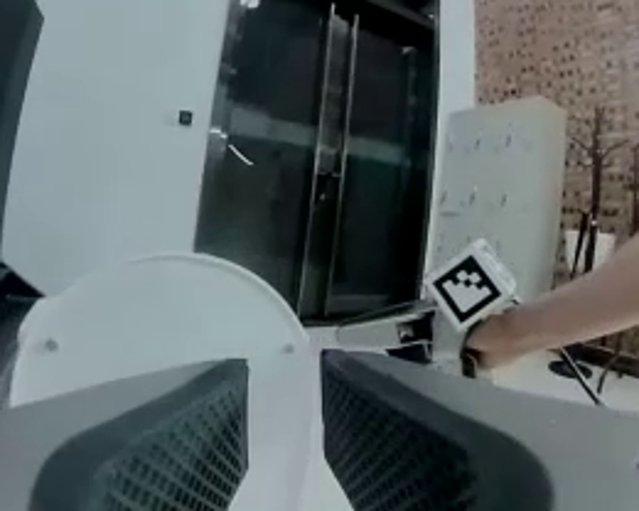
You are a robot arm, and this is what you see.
Query: Tell me the distance from the viewpoint to point (450,92). Answer in a sentence.
Result: It's 10.2 feet away.
Query: Which has the larger distance to the camera, point (72,210) or point (573,219)? Tell me briefly.
Result: point (573,219)
Query: Work out how far point (109,158) is from the camera's viewpoint. Tell me briefly.
Result: Roughly 6.3 feet from the viewpoint.
Query: i need the depth for point (84,207)
Tell me briefly.
Result: Somewhere near 6.2 feet.
Query: What's the camera depth reading for point (35,207)? Tell me briefly.
Result: Looks like 5.8 feet.
Query: Estimate the distance from the camera to point (146,109). Answer in a sentence.
Result: Its depth is about 6.4 feet.
Query: Could you tell me how far apart point (573,219) and point (84,207) really are? Answer in a sentence.
Result: That's roughly 10.9 feet.
